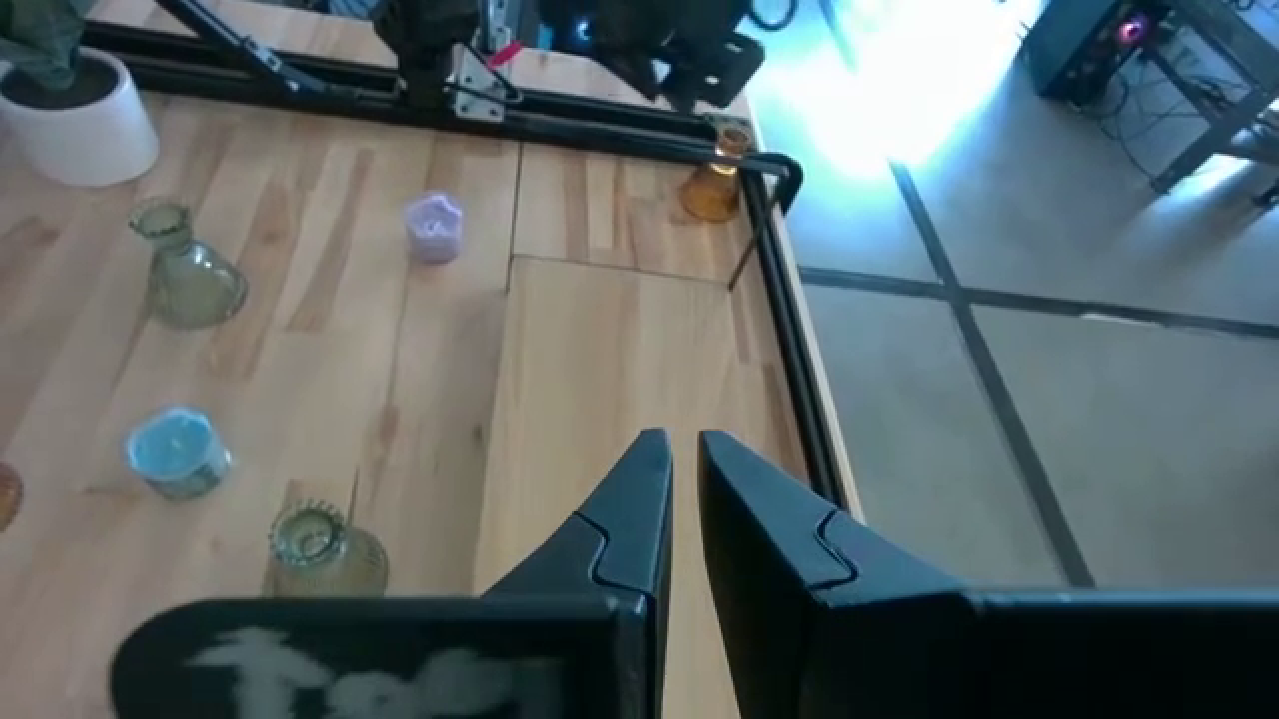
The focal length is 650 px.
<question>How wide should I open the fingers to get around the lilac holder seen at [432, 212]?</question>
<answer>5 cm.</answer>
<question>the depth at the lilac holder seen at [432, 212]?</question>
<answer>59 cm.</answer>
